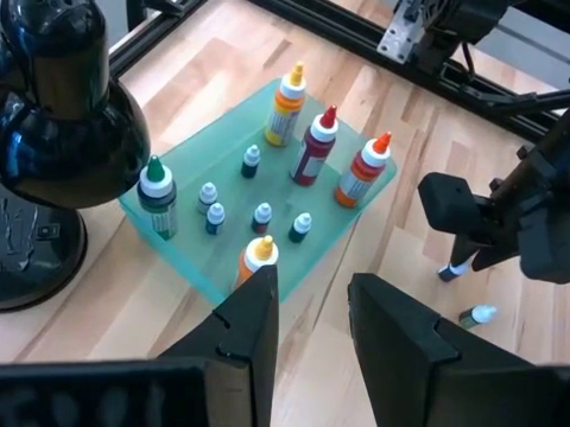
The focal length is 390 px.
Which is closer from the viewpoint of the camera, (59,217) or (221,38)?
(59,217)

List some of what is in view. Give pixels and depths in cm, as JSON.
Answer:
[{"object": "tray", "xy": [211, 254], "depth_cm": 41.0}]

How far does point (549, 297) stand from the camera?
1.576 ft

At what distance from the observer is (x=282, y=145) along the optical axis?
0.496m

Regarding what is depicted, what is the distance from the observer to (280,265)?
0.422 metres

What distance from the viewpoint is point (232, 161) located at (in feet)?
1.553

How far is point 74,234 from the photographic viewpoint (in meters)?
0.366

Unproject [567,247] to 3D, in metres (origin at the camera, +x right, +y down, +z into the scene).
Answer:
(0.212, 0.025, 0.286)

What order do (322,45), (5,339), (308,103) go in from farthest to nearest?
1. (322,45)
2. (308,103)
3. (5,339)

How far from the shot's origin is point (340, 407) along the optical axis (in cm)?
36.4

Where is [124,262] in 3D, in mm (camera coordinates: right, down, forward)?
(-162, 50, 385)

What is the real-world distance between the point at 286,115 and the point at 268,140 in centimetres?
5.4

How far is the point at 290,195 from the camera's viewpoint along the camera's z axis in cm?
46.9

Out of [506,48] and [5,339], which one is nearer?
[5,339]

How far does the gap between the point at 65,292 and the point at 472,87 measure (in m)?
0.657

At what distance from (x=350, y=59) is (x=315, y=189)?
0.269m

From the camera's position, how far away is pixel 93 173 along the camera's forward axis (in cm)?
29.9

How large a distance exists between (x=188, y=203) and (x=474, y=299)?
0.353 m
